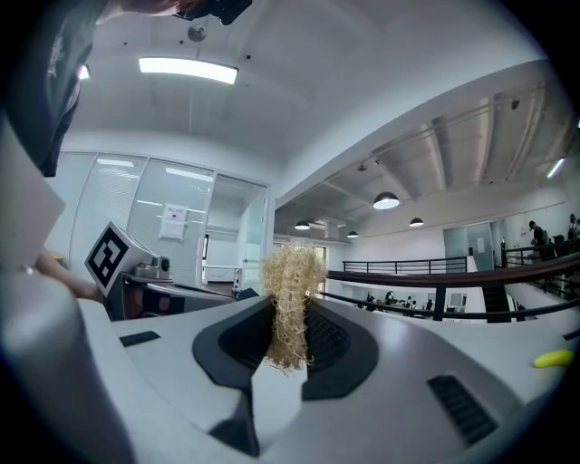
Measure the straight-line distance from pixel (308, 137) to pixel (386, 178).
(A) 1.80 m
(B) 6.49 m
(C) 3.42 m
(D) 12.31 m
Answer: (C) 3.42 m
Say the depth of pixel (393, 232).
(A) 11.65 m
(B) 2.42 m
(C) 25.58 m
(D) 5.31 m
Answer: (D) 5.31 m
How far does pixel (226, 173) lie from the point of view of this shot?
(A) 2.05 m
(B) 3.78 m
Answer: (A) 2.05 m
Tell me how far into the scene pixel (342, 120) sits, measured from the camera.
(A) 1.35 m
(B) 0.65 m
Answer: (A) 1.35 m
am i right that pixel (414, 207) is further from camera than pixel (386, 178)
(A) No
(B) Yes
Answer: (B) Yes
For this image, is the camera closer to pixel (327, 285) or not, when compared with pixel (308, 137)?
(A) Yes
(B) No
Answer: (B) No
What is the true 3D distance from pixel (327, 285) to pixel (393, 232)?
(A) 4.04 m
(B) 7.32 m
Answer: (A) 4.04 m
